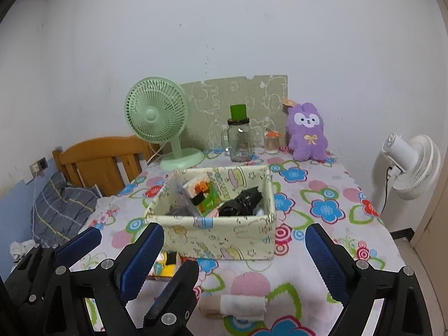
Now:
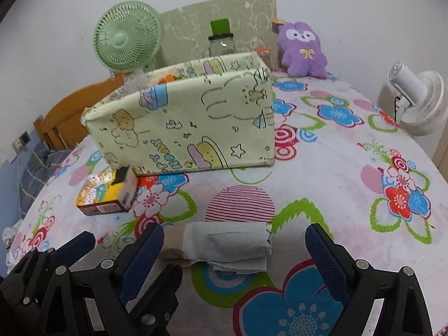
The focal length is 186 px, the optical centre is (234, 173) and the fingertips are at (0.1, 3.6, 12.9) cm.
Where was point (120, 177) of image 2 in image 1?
[172, 260]
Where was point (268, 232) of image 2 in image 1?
[265, 302]
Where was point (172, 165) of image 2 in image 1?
[208, 255]
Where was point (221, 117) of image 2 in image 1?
[244, 237]
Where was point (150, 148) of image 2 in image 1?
[195, 246]
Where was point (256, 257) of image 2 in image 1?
[258, 314]
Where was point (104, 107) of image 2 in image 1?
[165, 219]
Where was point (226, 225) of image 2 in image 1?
[243, 297]
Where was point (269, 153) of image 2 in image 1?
[270, 254]
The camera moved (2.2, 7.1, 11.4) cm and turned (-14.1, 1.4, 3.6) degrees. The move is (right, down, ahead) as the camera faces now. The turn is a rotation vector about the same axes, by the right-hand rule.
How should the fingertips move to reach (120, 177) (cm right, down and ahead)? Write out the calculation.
Match in image 1: (172, 260)
Lens distortion: too large to triangulate
Estimated depth ≈ 17.0 cm
Right of the camera ≈ -12.1 cm
Down from the camera ≈ 0.4 cm
From the fingertips = (right, down, depth) - fingertips = (-12.1, 0.4, 17.0) - (0.1, 3.6, 12.9) = (-12.2, -3.2, 4.1) cm
Would closing now pinch that exact spot? no
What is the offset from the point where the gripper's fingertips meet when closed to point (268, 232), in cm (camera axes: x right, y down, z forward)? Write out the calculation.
Match in image 1: (265, 302)
Lens distortion: too large to triangulate
Estimated depth ≈ 11.3 cm
Right of the camera ≈ 2.2 cm
Down from the camera ≈ 3.8 cm
From the fingertips = (right, down, depth) - fingertips = (2.2, 3.8, 11.3) - (0.1, 3.6, 12.9) = (2.1, 0.2, -1.6) cm
Would closing now pinch that exact spot? maybe
